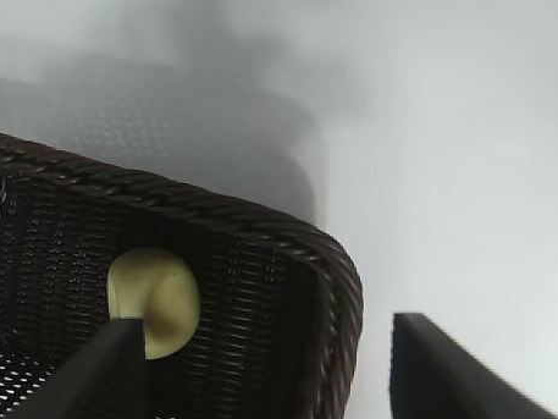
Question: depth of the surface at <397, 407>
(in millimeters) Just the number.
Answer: 117

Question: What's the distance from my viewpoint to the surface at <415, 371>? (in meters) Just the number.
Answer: 0.11

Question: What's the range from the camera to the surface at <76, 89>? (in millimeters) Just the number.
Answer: 409

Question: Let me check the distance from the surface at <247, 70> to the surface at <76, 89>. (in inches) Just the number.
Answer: 5

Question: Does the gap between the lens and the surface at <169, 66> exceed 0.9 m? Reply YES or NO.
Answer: NO.

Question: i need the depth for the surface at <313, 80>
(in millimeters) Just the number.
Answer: 368

